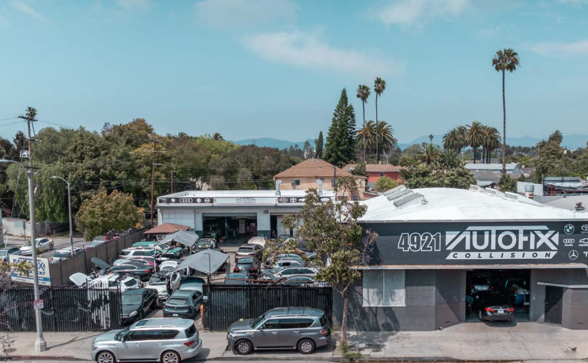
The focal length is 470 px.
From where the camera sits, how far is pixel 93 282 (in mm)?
26648

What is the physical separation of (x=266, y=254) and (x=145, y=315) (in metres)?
9.12

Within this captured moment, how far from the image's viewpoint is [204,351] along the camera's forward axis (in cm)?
1864

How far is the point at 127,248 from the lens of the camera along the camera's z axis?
36.7m

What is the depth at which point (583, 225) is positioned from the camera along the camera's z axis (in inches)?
744

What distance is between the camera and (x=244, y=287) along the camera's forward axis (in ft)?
68.9

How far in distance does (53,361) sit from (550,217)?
2094 cm

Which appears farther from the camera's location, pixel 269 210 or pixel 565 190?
pixel 565 190

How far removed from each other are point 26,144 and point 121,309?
213 feet

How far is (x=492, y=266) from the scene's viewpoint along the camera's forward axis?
1909 centimetres

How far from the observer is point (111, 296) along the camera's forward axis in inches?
841

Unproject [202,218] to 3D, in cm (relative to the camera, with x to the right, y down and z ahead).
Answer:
(-878, 362, 4614)

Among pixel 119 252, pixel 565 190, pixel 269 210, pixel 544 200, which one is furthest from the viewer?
pixel 565 190

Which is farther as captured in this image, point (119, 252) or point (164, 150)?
point (164, 150)

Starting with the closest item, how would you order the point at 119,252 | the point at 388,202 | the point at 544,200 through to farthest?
the point at 388,202
the point at 544,200
the point at 119,252

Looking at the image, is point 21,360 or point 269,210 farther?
point 269,210

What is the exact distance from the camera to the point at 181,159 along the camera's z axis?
75.2 meters

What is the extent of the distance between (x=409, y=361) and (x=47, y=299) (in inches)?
632

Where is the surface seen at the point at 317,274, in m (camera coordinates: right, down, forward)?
(0.91, 3.55, 17.88)

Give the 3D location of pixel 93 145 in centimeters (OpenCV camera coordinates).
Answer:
(-2322, -408, 5643)

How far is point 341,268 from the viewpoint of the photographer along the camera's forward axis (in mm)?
17389

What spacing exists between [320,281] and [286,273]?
10168 mm

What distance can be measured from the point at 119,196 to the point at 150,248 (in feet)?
31.2
